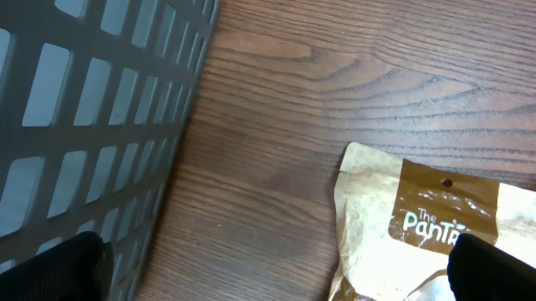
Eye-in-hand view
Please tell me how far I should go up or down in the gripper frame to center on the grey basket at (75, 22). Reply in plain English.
The up/down move of the end effector in its own frame that lines it up with the grey basket at (75, 22) is 5.6 cm up.

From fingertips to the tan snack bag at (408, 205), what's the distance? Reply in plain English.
The distance separating the tan snack bag at (408, 205) from the fingertips is 17.7 cm.

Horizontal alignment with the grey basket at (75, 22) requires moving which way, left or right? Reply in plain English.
The grey basket at (75, 22) lies to the gripper's left.

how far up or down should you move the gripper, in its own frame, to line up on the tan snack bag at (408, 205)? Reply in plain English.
For the arm to point straight at the tan snack bag at (408, 205), its up/down shift in the end effector's frame is 8.0 cm down.

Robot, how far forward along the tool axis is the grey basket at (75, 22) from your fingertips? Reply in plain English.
The approach depth from the fingertips to the grey basket at (75, 22) is about 4.6 cm.

